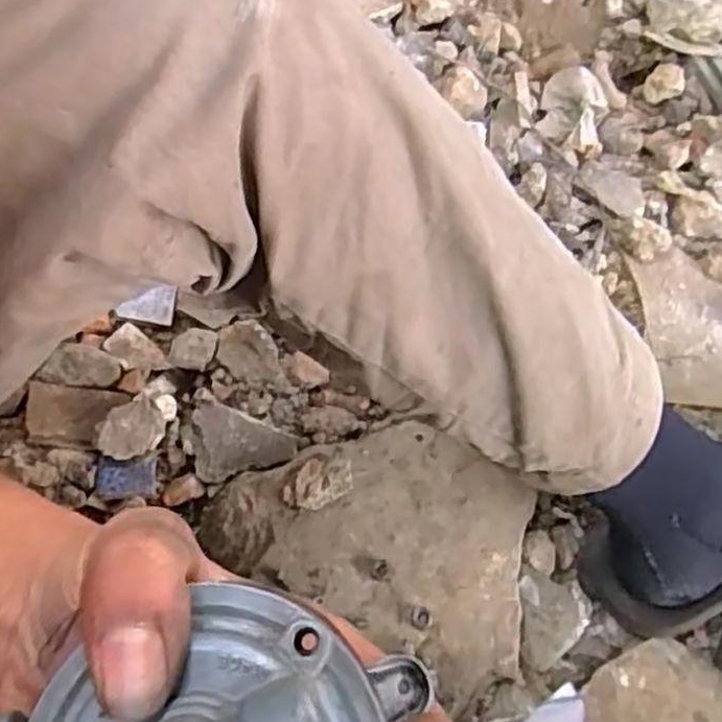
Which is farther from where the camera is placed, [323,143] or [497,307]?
[497,307]

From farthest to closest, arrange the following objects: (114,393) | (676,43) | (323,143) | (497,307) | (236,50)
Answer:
1. (676,43)
2. (114,393)
3. (497,307)
4. (323,143)
5. (236,50)

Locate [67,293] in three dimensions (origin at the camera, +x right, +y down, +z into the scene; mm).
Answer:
(-110, -26, 281)

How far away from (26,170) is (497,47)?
1.888 ft

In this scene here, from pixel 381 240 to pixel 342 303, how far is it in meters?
0.03

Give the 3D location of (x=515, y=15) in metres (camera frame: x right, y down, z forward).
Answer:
(0.154, -0.346, 0.749)

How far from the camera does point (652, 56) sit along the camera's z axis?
2.376 feet

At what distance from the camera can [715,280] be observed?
664 millimetres

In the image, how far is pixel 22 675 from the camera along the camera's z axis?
217 millimetres

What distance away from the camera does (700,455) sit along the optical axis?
1.521 feet

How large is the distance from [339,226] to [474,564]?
11.99 inches

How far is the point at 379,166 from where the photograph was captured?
11.82 inches

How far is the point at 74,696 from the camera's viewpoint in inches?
6.81

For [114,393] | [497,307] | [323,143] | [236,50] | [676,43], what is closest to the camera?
[236,50]

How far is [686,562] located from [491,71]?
0.46 metres

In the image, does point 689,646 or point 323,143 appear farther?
point 689,646

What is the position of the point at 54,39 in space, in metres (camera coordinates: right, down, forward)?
(-0.102, -0.108, 0.245)

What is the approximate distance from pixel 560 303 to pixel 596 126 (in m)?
0.39

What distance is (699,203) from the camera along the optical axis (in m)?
0.67

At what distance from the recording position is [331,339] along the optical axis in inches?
13.82

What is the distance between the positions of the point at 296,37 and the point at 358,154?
1.98 inches

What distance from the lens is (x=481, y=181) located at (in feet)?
1.11

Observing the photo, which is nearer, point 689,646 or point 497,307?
point 497,307
